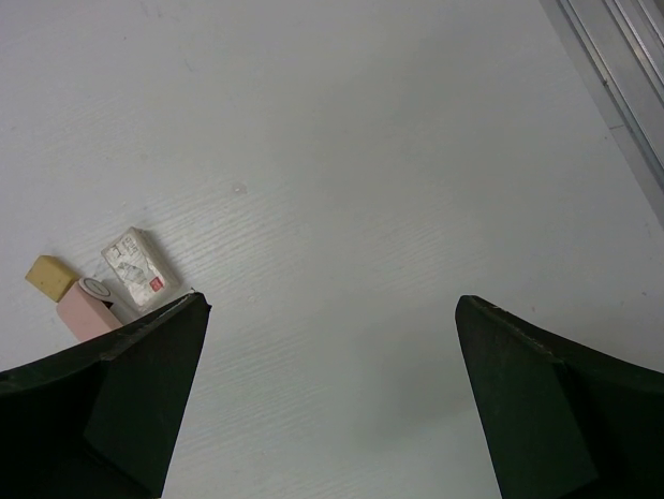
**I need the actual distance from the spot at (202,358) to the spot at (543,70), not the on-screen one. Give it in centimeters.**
It's about 31.9 centimeters.

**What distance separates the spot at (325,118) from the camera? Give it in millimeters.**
Around 310 millimeters.

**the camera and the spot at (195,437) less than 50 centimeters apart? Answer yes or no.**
yes

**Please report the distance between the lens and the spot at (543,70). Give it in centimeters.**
Around 29.8 centimeters.

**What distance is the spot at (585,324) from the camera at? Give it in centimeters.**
28.0 centimeters, roughly.

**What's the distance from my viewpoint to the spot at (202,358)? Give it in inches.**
It's 11.9 inches away.

